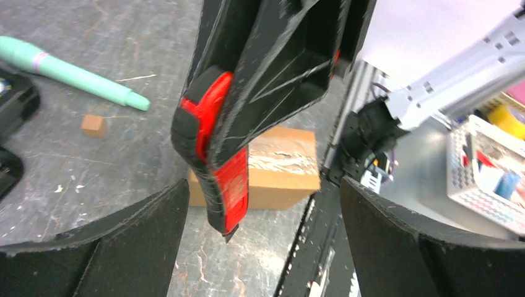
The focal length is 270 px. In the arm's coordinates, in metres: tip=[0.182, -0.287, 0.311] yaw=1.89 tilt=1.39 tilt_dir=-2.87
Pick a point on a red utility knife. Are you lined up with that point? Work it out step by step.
Red utility knife: pixel (223, 180)
Where the gripper would land if it went straight down: (242, 210)
Gap right in the image ~ -0.020 m
Gap up in the image ~ 0.002 m
Image right, in the arm's axes = (cos(yaw), sin(yaw)) = (cos(1.89), sin(1.89)) = (-0.314, 0.949)
Image up, in the arm's axes = (-sin(yaw), cos(yaw)) = (-0.949, -0.314)
Move = gap right * image right + gap up * image up = -0.020 * (-0.314, 0.949) + 0.002 * (-0.949, -0.314) = (0.004, -0.020) m
Target = tip + move = (0.182, -0.287) + (0.004, -0.020) = (0.186, -0.307) m
Length of the move = sqrt(0.004**2 + (-0.020)**2) = 0.02040 m
Lined up (within 0.02 m)? 0.02040 >= 0.02, so no
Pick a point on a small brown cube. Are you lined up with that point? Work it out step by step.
Small brown cube: pixel (93, 123)
Where the gripper would land if it went straight down: (242, 210)
Gap right in the image ~ -0.196 m
Gap up in the image ~ 0.178 m
Image right, in the arm's axes = (cos(yaw), sin(yaw)) = (cos(1.89), sin(1.89)) = (-0.314, 0.949)
Image up, in the arm's axes = (-sin(yaw), cos(yaw)) = (-0.949, -0.314)
Move = gap right * image right + gap up * image up = -0.196 * (-0.314, 0.949) + 0.178 * (-0.949, -0.314) = (-0.107, -0.242) m
Target = tip + move = (0.182, -0.287) + (-0.107, -0.242) = (0.075, -0.529) m
Length of the move = sqrt((-0.107)**2 + (-0.242)**2) = 0.265 m
Lined up (within 0.02 m)? 0.265 >= 0.02, so no
